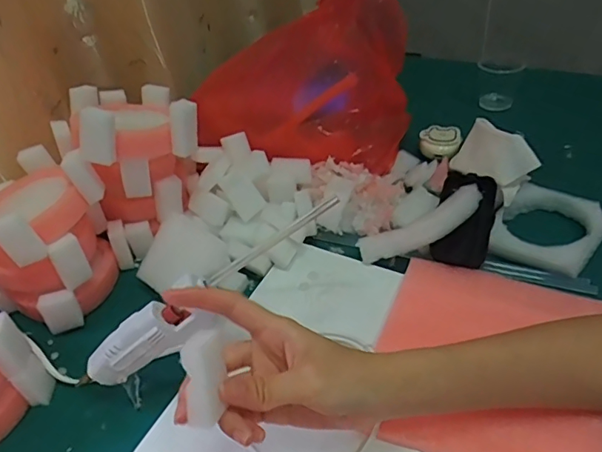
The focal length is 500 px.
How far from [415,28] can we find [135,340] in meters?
1.111

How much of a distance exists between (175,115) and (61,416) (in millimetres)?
273

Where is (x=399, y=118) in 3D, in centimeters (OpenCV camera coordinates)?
(11.6, -12.6, 58.9)

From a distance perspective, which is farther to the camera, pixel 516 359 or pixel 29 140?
pixel 29 140

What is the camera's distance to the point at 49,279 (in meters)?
0.452

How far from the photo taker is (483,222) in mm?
484

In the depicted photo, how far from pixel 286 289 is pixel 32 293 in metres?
0.232

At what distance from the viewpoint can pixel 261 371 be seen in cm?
29.9

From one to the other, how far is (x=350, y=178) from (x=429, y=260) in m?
0.117

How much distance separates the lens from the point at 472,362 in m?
0.313

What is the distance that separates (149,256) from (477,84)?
0.592m

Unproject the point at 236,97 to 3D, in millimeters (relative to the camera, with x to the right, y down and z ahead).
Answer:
(-75, -150, 587)

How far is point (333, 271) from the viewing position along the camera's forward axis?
0.486 meters

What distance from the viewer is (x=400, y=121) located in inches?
23.50

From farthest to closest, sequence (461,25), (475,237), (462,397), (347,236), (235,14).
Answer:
(461,25)
(235,14)
(347,236)
(475,237)
(462,397)

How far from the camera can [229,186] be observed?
0.505m

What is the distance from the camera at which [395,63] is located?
521 mm

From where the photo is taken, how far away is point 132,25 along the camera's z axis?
0.672 metres

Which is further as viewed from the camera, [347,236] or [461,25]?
[461,25]

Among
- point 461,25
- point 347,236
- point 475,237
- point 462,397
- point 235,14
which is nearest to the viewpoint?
point 462,397

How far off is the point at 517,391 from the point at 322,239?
0.249 m

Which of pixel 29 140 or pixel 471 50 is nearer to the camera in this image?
pixel 29 140

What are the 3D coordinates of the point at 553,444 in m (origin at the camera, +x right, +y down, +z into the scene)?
(0.169, 0.146, 0.335)
